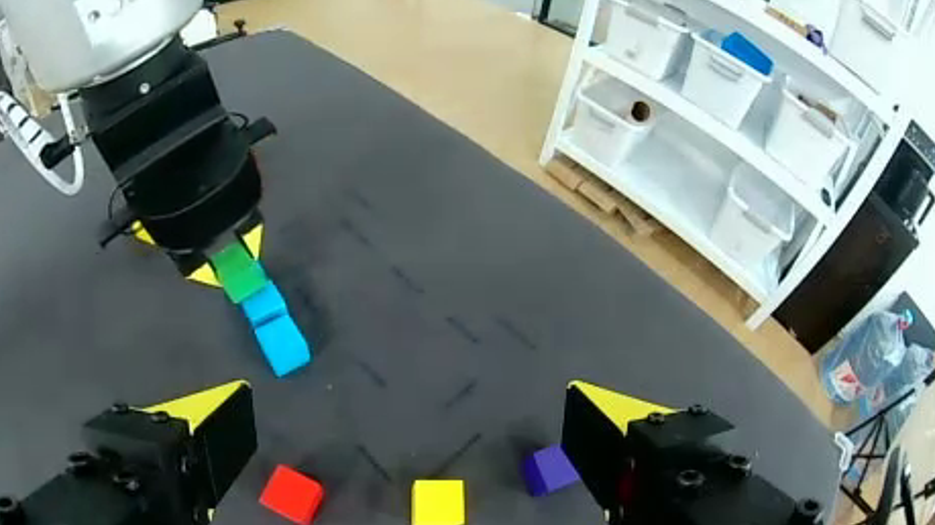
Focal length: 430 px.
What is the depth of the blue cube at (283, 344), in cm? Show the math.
Physical span ~ 4.1 cm
Edges: (271, 319), (295, 369)
Apparent span = sqrt((295 - 271)**2 + (369 - 319)**2) = 55 px
Distance from the camera = focal length * physical span / apparent span = 430 * 4.1 / 55 = 32.1 cm
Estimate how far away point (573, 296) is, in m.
0.391
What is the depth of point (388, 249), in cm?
40.9
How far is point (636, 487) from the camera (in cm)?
6.7
